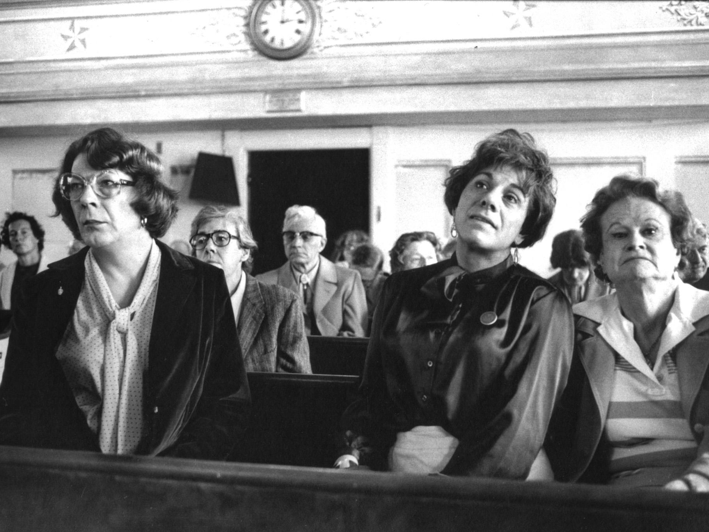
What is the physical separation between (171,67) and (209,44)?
13.0 inches

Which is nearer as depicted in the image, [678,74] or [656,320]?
[656,320]

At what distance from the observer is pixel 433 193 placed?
493 centimetres

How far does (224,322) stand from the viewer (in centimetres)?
147

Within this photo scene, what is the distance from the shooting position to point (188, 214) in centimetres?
517

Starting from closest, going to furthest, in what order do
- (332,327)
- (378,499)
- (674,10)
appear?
1. (378,499)
2. (332,327)
3. (674,10)

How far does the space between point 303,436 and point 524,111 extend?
3.35 m

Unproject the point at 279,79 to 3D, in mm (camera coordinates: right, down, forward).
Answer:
(-535, -1331, 4698)

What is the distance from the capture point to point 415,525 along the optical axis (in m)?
0.80

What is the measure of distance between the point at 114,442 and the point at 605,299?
3.59ft

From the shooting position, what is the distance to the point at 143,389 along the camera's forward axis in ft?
4.58

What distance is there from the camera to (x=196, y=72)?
4713 millimetres

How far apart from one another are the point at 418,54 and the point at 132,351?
365 cm

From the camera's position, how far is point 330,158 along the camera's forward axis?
506 centimetres

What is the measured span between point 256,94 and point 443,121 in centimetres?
136

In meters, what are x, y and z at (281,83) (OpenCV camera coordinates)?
(-0.52, -1.30, 4.68)

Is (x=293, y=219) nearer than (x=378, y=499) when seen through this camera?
No

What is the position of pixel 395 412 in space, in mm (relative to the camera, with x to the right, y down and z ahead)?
(84, 303, 1354)

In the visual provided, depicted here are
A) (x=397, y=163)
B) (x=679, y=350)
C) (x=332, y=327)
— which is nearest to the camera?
(x=679, y=350)

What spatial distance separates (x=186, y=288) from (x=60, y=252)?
3.99 metres

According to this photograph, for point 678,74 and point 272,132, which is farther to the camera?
point 272,132

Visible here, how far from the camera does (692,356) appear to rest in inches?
50.9

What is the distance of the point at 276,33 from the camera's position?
4.71m
